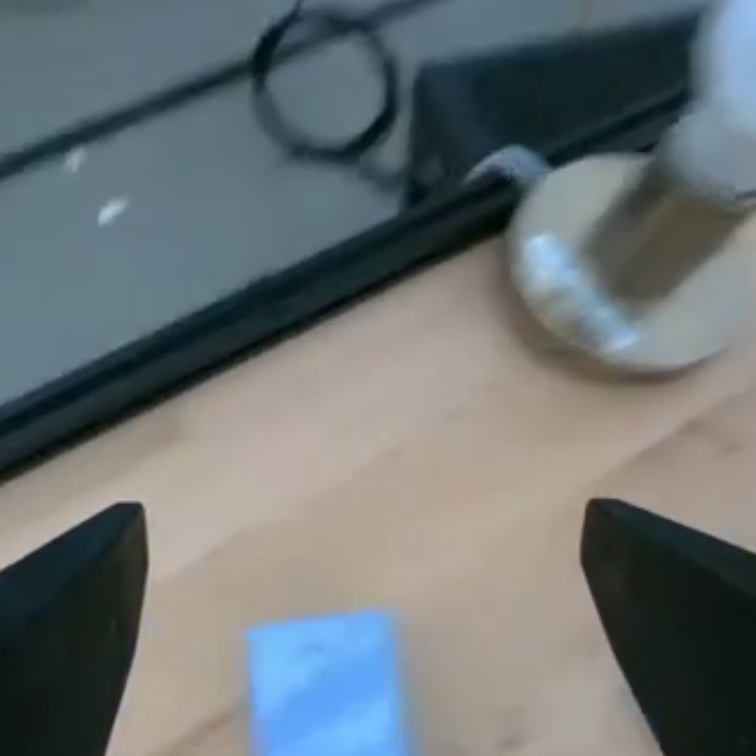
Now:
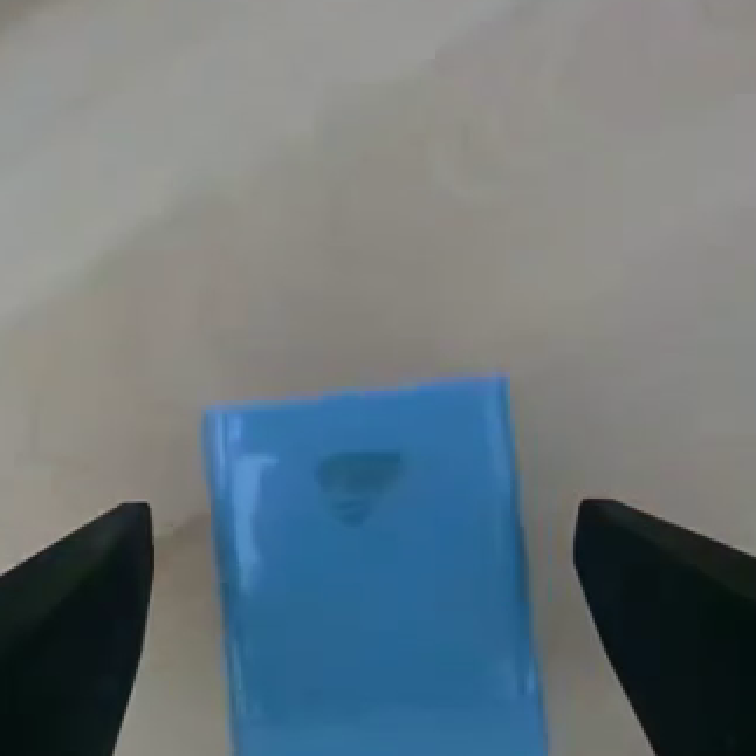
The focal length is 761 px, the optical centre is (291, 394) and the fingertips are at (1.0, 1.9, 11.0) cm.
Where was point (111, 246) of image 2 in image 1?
[194, 558]
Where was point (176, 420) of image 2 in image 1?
[226, 647]
